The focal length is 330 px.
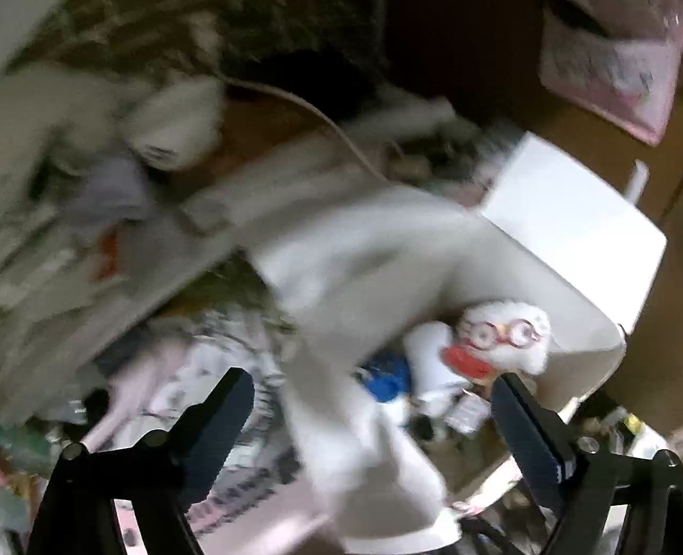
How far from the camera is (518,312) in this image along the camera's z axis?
201 millimetres

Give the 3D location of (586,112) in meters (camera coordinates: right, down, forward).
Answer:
(0.324, -0.230, 0.306)

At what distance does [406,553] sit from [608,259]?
0.215 metres

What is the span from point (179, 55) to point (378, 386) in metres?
0.565

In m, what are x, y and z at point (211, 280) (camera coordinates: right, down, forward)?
(-0.152, 0.003, 0.361)

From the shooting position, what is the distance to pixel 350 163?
0.321 meters

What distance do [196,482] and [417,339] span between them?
20.2 centimetres

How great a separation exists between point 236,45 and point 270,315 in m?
0.473

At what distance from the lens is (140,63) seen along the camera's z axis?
1.196 feet

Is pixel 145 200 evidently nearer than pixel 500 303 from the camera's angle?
No

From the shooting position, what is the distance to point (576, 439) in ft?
0.197

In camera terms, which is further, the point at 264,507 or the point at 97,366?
the point at 97,366

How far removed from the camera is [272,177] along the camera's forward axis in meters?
0.294

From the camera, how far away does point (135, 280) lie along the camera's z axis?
0.882 feet

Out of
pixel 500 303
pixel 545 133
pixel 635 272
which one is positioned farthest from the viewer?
pixel 545 133

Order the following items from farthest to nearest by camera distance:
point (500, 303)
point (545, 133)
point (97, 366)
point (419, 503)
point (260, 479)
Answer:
point (545, 133) > point (97, 366) > point (260, 479) > point (500, 303) > point (419, 503)

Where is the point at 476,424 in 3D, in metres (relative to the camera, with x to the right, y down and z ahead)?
(0.094, 0.104, 0.199)

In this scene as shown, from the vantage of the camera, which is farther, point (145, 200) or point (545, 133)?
point (545, 133)

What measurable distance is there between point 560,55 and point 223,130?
41.8 centimetres

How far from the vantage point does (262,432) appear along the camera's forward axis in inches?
10.67

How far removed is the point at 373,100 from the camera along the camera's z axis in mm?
560

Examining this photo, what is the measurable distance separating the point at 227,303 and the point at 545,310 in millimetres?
308

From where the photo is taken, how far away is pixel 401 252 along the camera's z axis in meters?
0.204
